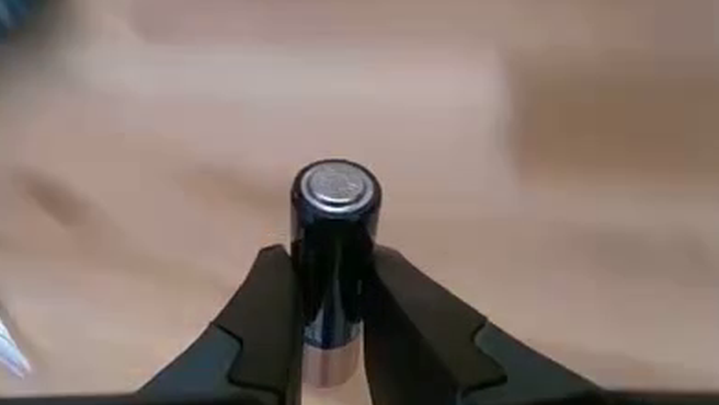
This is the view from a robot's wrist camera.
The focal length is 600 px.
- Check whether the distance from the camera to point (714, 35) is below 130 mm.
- No
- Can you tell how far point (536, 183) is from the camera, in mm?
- Approx. 189 mm
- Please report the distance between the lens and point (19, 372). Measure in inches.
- Approx. 12.8 in
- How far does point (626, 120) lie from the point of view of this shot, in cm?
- Approx. 17.6 cm
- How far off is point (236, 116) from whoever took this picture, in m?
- Approx. 0.222 m
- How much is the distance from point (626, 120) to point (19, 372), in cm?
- Approx. 32.9 cm
